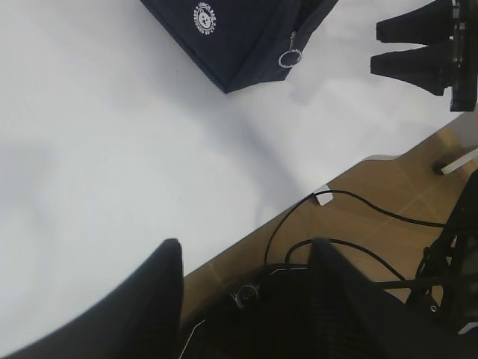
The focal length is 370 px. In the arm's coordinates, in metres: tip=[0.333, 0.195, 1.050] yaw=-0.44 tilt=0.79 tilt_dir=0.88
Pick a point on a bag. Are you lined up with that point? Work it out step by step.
Bag: at (247, 34)
Spot straight below the gripper: (175, 301)
Gap right in the picture ≈ 0.048 m
Gap up in the picture ≈ 0.266 m
Picture right, in the arm's axes = (cos(yaw), sin(yaw)) = (cos(-0.44), sin(-0.44)) = (0.905, -0.426)
Picture up, in the arm's axes = (-sin(yaw), cos(yaw)) = (0.426, 0.905)
Move = gap right × picture right + gap up × picture up = 0.048 × (0.905, -0.426) + 0.266 × (0.426, 0.905) = (0.157, 0.220) m
Goal = tip + move = (0.333, 0.195) + (0.157, 0.220) = (0.490, 0.415) m
Distance to move = √(0.157² + 0.220²) = 0.270 m
Lined up (within 0.02 m)? 0.270 ≥ 0.02, so no
